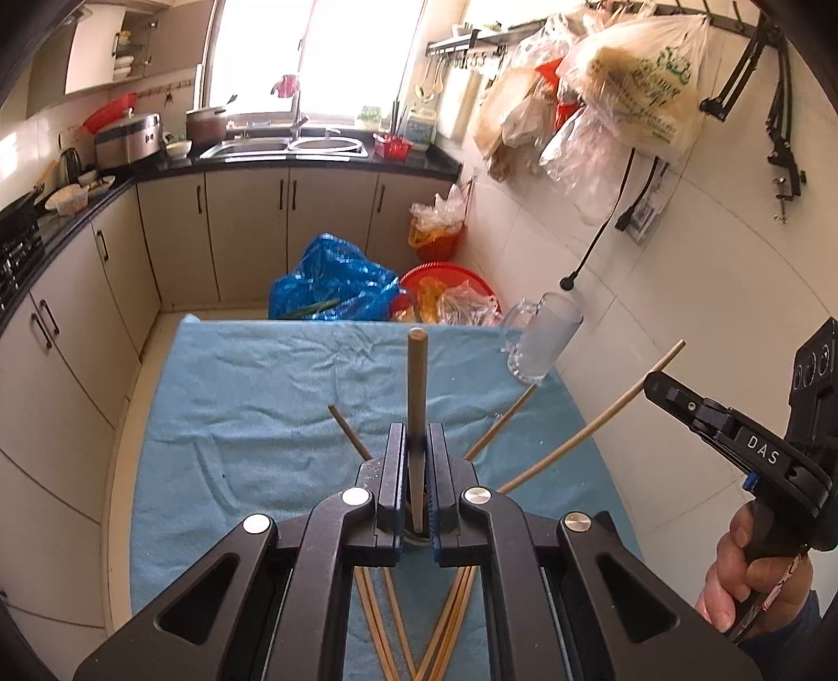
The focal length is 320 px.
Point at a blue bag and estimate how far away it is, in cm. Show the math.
Pixel: (334, 283)
Opposite edges: (283, 276), (398, 277)
Size in pixels = √((398 − 283)² + (277 − 276)²) = 115 px
Actual size ≈ 29.0 cm
Distance = focal length × actual size ÷ size in pixels = 320 × 29.0 ÷ 115 = 80.7 cm
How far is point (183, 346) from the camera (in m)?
0.425
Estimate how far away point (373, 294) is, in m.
0.722
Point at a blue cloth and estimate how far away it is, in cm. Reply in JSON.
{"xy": [262, 398], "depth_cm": 41.0}
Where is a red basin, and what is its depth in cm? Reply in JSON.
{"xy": [444, 277], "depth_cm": 98.2}
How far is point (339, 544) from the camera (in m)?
0.062
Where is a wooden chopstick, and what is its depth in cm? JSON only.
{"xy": [417, 398], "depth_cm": 11.7}
